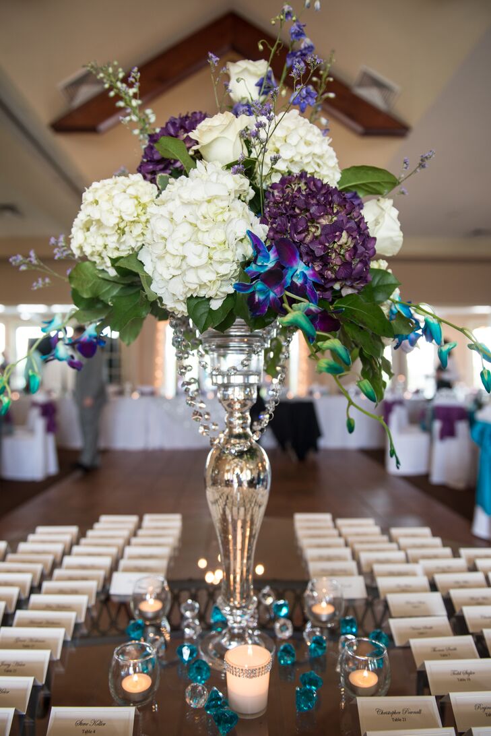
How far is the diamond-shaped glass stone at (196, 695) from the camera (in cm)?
74.5
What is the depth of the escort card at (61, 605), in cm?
99.1
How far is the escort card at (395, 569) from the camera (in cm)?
112.6
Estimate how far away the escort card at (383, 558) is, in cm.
119.4
